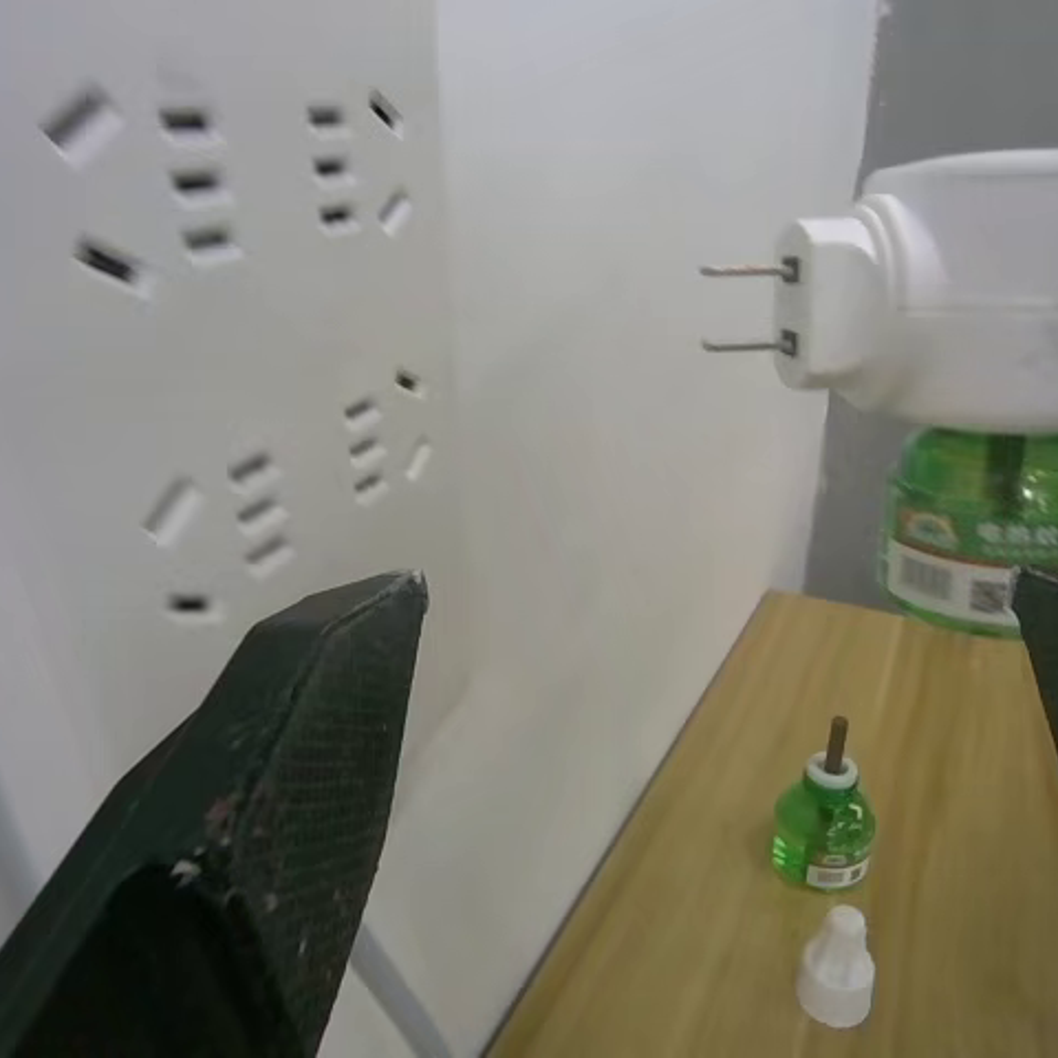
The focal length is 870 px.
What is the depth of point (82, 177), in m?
0.089
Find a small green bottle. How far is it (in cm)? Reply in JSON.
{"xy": [823, 823], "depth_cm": 35.6}
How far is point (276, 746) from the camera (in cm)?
6.4
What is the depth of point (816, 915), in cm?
35.0
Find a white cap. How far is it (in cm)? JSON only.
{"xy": [834, 973], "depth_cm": 30.0}
